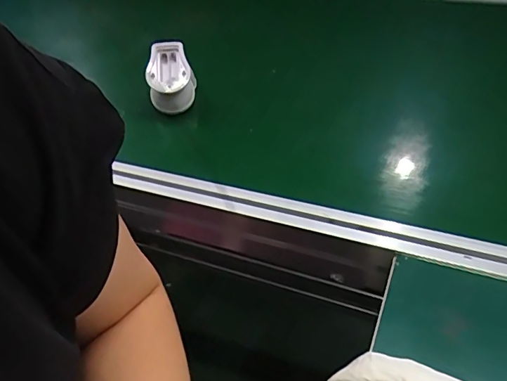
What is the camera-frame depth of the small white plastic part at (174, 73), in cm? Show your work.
Edge pixels: (161, 41), (179, 114)
True size across the line of sight: about 10.7 cm
Apparent size = sqrt((179 - 161)^2 + (114 - 41)^2) = 75 px
Focal length: about 450 px
Distance from the camera = focal length * true size / apparent size = 450 * 10.7 / 75 = 64.2 cm
